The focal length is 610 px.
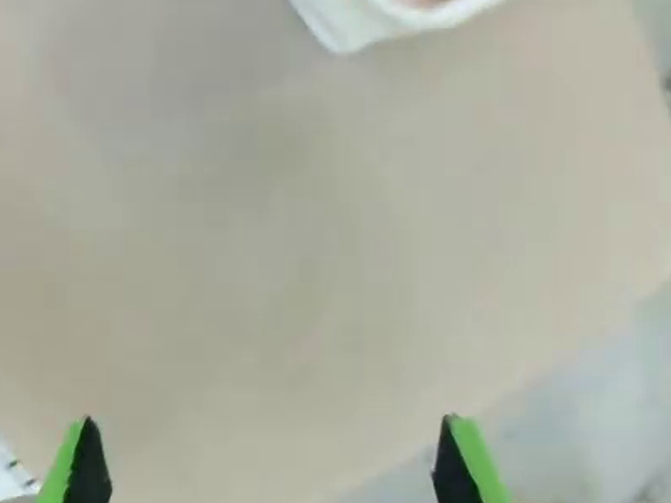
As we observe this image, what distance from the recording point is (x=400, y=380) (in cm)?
46.1

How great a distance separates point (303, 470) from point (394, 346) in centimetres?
12.5

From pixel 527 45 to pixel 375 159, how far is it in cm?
14.2

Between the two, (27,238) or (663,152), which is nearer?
(27,238)

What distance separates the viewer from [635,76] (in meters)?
0.43

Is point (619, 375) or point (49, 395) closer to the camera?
point (49, 395)

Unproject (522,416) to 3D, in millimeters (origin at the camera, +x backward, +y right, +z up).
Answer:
(-1642, 543, -464)

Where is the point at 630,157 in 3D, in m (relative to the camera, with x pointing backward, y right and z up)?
(-0.451, 0.240, 0.076)

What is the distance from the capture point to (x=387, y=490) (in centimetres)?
161.8

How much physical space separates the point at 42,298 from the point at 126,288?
61mm

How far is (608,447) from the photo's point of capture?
1.77 meters

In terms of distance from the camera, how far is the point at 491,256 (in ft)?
1.47

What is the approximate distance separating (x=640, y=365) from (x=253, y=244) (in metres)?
1.66

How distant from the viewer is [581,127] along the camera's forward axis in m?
0.43

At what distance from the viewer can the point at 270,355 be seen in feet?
1.42

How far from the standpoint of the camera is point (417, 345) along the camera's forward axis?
1.493 feet

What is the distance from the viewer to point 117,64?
1.171ft

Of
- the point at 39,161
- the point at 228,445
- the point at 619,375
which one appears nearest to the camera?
the point at 39,161

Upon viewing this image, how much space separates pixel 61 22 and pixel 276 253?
0.694 feet

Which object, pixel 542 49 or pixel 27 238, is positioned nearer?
pixel 27 238

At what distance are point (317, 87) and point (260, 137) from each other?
50 mm

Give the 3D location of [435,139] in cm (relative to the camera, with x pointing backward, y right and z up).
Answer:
(-41.3, 7.0, 7.7)

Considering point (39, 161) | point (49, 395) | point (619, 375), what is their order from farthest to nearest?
1. point (619, 375)
2. point (49, 395)
3. point (39, 161)
